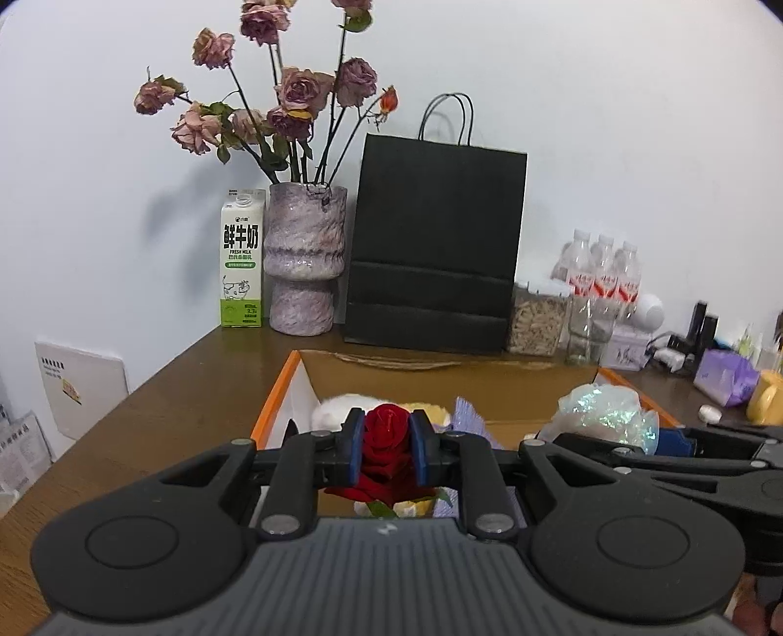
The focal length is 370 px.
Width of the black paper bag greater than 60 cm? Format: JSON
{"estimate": false}

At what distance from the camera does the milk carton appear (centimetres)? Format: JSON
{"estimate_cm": 55.3}

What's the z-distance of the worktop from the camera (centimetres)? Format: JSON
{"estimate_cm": 36.9}

